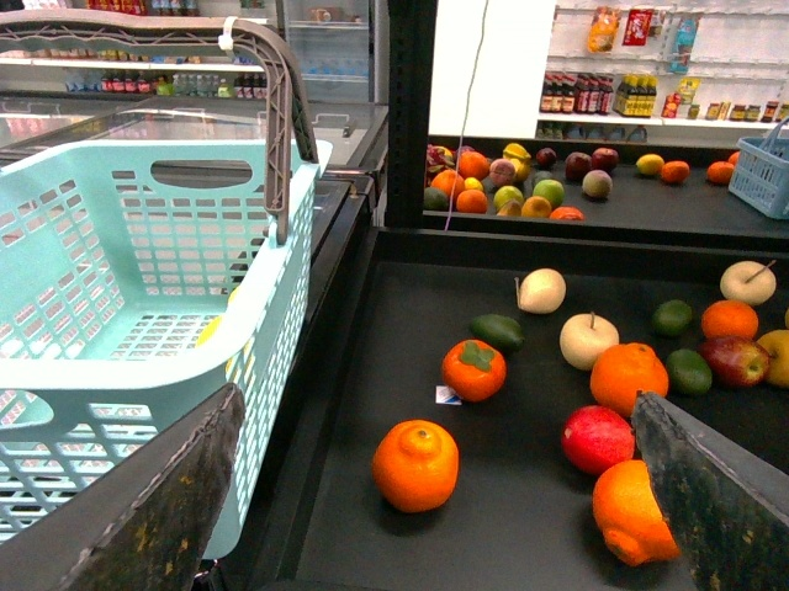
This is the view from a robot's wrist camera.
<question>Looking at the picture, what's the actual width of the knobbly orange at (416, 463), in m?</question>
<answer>roughly 0.09 metres</answer>
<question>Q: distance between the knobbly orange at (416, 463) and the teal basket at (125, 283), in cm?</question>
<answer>roughly 38 centimetres</answer>
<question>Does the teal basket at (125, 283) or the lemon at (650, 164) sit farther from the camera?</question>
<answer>the lemon</answer>
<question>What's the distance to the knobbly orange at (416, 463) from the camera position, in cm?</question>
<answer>roughly 49 centimetres</answer>
